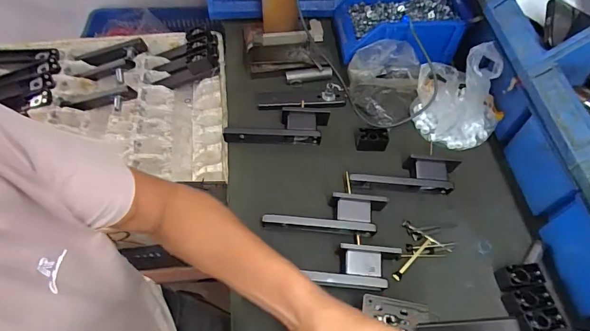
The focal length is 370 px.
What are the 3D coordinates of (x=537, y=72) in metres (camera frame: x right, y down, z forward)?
(0.333, -0.128, 0.504)

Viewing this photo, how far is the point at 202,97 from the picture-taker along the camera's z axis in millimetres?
800

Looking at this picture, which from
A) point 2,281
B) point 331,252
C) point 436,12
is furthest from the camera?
point 436,12

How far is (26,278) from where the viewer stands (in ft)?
0.91

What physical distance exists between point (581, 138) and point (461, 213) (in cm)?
20.6

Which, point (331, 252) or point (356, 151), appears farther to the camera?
point (356, 151)

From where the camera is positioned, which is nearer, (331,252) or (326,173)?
(331,252)

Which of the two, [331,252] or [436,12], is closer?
[331,252]

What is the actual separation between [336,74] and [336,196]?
0.29 meters

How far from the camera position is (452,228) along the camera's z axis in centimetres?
57.9

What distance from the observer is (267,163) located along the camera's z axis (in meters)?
0.66

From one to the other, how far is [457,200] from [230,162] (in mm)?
394

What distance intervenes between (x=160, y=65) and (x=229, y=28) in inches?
7.09

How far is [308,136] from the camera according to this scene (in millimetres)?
644

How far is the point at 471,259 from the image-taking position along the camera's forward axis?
549 mm

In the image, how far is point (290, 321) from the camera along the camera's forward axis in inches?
13.80

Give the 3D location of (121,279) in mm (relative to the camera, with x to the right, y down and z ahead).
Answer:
(-205, 134, 433)

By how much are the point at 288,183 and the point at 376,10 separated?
424 millimetres

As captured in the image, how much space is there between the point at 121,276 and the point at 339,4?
67.7 cm

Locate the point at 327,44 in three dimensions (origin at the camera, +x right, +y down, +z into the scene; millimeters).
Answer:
(67, -254, 769)

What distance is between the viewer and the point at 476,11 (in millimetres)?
737

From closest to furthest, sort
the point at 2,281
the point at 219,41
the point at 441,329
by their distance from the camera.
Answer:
1. the point at 2,281
2. the point at 441,329
3. the point at 219,41

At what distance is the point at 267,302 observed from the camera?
0.37 m
